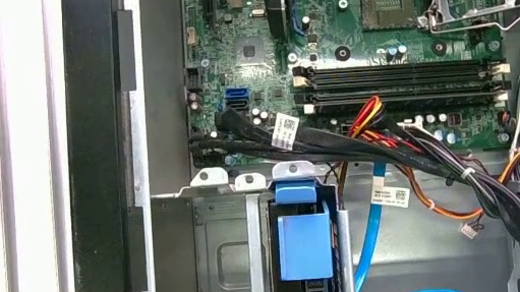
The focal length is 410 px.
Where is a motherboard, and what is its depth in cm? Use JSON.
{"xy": [313, 18], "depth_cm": 31.1}
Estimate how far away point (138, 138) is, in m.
0.154
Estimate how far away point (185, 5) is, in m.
0.310
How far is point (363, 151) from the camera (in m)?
0.238
